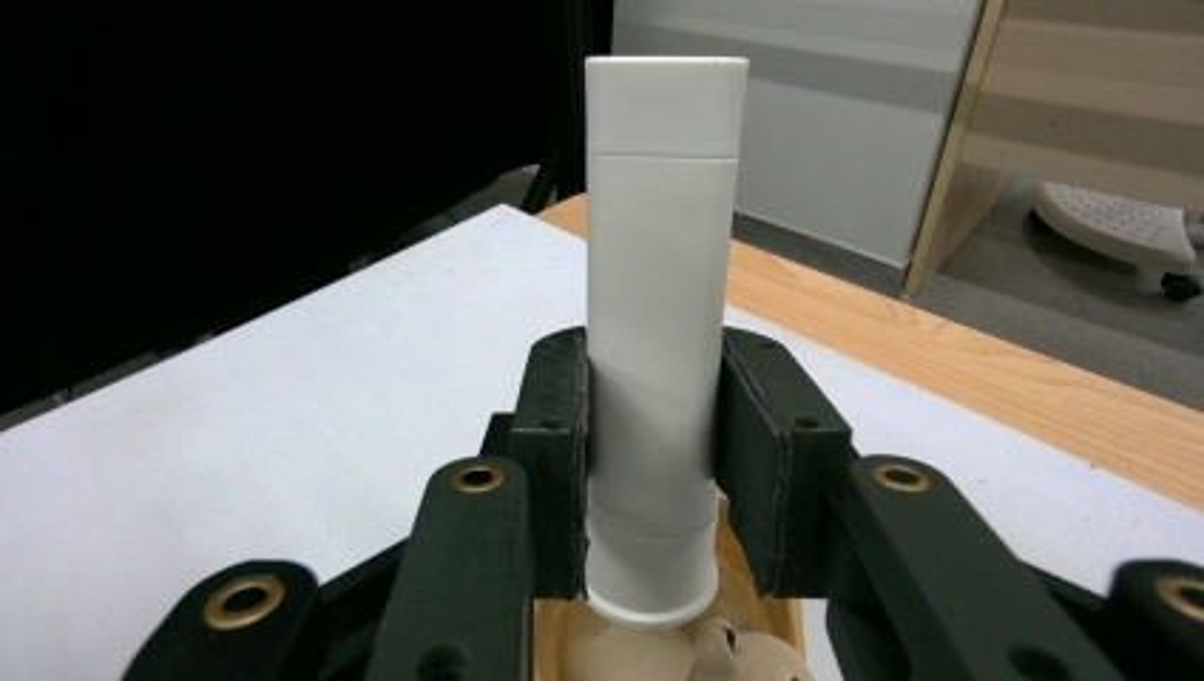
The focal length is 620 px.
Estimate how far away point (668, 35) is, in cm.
147.3
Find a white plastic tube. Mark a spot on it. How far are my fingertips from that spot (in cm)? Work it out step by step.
Where the fingertips would meet: at (649, 387), depth ~ 11.2 cm
White plastic tube: at (663, 100), depth ~ 7.4 cm
Forward = object depth - fingertip depth = 7.4 - 11.2 = -3.8 cm
Right of the fingertips ~ -0.1 cm
Down from the fingertips ~ -3.7 cm
Straight-line distance = sqrt(forward**2 + right**2 + down**2) = sqrt((-3.8)**2 + (-0.1)**2 + (-3.7)**2) = 5.3 cm
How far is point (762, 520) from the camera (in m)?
0.08
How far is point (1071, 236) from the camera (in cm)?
144.0
